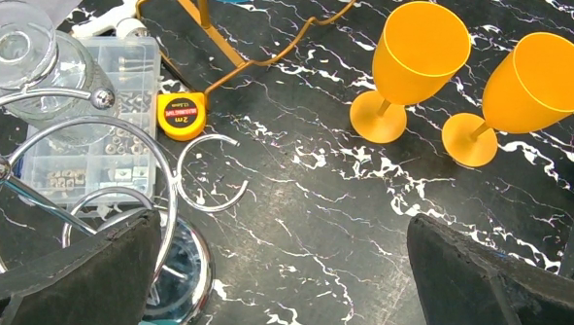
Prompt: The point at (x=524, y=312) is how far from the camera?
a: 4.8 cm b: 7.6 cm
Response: b

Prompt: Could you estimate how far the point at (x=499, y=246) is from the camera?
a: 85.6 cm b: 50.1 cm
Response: b

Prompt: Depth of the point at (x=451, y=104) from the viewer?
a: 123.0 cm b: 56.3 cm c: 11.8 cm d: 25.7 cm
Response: b

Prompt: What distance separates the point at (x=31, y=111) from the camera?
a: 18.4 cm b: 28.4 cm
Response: b

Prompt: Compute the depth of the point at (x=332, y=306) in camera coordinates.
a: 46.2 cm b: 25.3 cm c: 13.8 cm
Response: a

